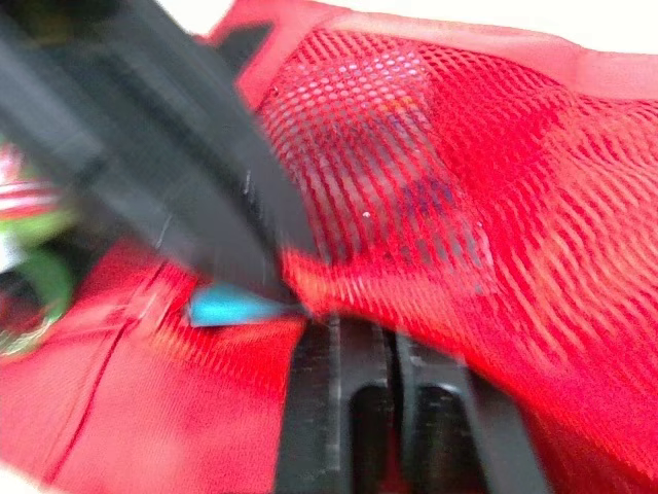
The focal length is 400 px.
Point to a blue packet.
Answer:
(235, 307)

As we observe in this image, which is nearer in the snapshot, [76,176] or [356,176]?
[76,176]

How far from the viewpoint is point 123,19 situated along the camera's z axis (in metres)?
0.074

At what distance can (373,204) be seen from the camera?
9.4 centimetres

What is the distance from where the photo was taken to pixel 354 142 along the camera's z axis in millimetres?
115

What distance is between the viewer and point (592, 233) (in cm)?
8.1

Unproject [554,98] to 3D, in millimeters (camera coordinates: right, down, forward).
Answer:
(70, -47, 124)

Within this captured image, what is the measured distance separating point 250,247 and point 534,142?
0.273ft

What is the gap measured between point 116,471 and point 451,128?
0.120m

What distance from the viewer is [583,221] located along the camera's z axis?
0.083 metres

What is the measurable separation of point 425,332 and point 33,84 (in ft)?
0.244

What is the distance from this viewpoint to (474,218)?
86mm

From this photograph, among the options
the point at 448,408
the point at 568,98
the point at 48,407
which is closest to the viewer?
the point at 448,408

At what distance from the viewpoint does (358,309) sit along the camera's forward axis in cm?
6.8

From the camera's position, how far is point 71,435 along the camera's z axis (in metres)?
0.087

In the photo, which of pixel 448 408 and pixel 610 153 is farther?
pixel 610 153

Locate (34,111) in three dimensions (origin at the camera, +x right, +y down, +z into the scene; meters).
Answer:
(-0.048, -0.022, 0.063)
